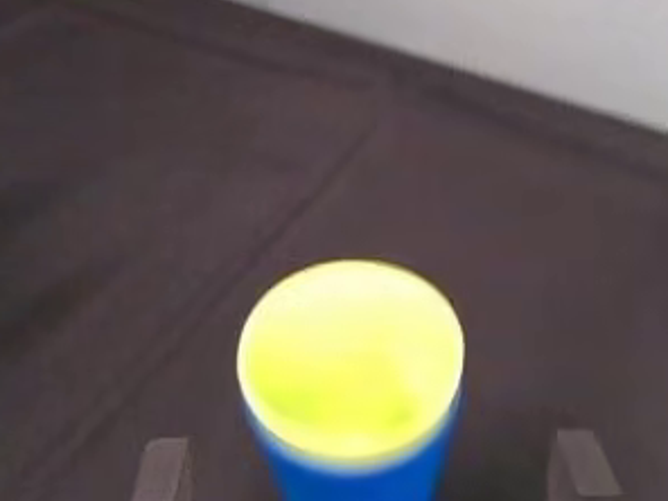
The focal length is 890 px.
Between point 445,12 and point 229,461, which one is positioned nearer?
point 229,461

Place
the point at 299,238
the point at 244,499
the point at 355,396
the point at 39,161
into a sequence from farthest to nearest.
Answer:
the point at 39,161
the point at 299,238
the point at 244,499
the point at 355,396

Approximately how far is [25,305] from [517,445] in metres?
0.220

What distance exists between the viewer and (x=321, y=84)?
0.506m

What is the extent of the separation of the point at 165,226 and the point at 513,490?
0.203 meters

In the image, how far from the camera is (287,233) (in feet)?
1.391

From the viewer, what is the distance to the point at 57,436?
0.350 m

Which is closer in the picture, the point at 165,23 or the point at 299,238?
the point at 299,238

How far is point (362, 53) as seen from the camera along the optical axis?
1.724 ft

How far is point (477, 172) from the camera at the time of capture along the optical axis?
447 mm

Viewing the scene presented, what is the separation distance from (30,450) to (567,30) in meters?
0.585

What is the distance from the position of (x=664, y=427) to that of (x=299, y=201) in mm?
194

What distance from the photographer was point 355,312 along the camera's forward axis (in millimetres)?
263

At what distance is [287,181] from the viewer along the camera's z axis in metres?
0.450

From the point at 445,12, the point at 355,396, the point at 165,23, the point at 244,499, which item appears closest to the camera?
the point at 355,396

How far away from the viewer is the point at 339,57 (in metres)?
0.525

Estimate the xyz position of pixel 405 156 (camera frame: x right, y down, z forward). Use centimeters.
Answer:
(3.6, -4.9, 45.9)

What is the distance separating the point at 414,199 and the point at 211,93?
0.146 metres

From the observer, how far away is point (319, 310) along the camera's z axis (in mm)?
265

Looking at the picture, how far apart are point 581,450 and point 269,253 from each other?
256 millimetres

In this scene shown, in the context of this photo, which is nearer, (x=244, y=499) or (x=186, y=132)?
(x=244, y=499)

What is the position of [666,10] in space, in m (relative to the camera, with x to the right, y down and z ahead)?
(0.264, -0.191, 0.695)

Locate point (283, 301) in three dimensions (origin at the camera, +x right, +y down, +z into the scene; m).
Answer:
(-0.015, 0.015, 0.266)
